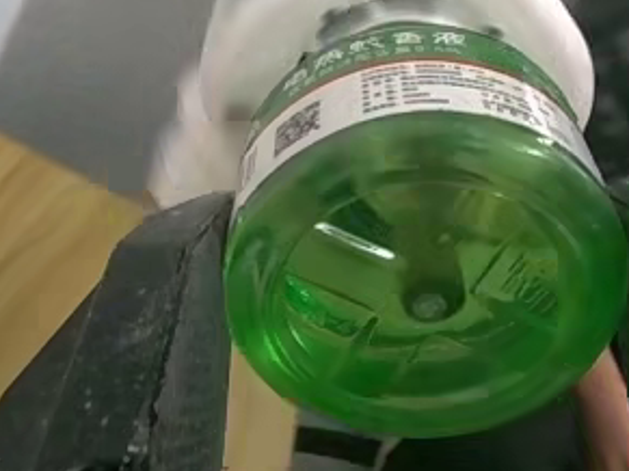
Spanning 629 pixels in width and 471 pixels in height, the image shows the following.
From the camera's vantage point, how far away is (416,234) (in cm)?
9.1

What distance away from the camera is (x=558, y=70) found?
129 millimetres

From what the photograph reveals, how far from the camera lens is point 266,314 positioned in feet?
0.316

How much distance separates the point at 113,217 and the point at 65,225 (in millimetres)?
39

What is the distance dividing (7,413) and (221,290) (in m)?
0.031

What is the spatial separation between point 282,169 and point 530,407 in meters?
0.041

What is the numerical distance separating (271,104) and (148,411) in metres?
0.048

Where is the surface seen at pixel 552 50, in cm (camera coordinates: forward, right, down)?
(12.7, 3.6, -2.8)

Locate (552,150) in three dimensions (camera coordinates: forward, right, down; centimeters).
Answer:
(8.5, 2.4, -0.9)

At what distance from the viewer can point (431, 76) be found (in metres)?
0.090

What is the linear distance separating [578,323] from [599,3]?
0.292ft

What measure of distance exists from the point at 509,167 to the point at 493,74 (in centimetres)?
1.3

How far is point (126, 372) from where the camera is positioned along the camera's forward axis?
0.223 ft

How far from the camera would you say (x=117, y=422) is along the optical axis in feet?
0.211

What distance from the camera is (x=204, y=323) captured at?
8.5 cm

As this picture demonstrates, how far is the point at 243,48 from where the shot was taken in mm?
127

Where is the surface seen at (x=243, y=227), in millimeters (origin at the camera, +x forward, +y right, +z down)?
(91, -8, -1)

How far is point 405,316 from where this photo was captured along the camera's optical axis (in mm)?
98
